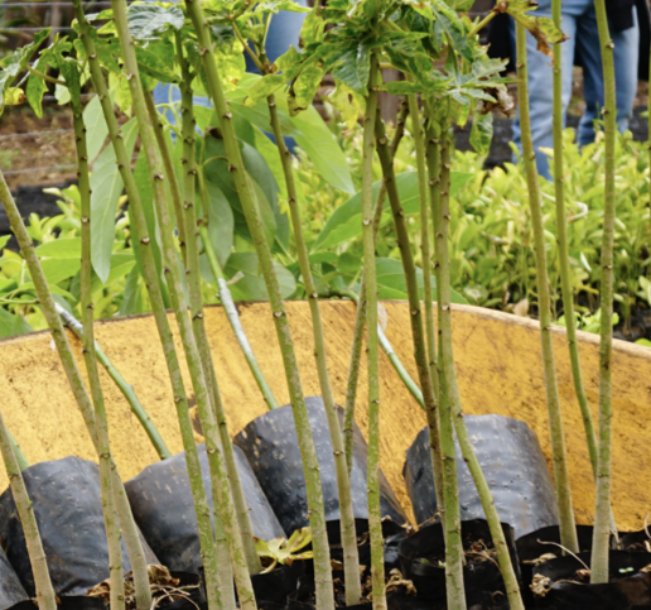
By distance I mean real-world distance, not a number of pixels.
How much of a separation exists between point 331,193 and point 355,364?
7.25 feet

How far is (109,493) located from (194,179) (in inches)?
11.6

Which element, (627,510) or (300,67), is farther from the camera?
(627,510)

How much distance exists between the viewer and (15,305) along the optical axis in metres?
1.87

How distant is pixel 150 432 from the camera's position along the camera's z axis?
4.89ft

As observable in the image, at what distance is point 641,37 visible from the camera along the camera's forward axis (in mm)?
3637

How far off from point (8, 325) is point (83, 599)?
0.82 metres

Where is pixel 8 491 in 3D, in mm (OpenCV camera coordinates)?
(-394, 233, 1495)

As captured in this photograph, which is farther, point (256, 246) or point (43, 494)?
point (43, 494)

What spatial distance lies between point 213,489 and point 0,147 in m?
4.97

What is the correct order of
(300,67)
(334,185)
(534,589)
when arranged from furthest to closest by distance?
(334,185)
(534,589)
(300,67)

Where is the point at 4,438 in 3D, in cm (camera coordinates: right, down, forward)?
(-28, 12, 106)

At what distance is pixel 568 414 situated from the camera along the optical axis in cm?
157

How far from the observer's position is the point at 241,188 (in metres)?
0.95

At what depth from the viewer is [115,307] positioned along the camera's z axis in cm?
263

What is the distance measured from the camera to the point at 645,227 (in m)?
2.96

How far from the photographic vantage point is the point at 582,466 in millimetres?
1560

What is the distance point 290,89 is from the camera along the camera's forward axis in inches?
38.1

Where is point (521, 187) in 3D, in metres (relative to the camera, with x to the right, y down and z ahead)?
(0.51, -0.30, 3.17)

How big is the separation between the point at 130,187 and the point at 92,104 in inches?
29.7

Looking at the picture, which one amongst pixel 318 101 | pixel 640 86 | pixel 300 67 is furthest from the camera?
pixel 640 86

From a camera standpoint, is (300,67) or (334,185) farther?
(334,185)

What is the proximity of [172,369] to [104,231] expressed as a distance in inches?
24.3
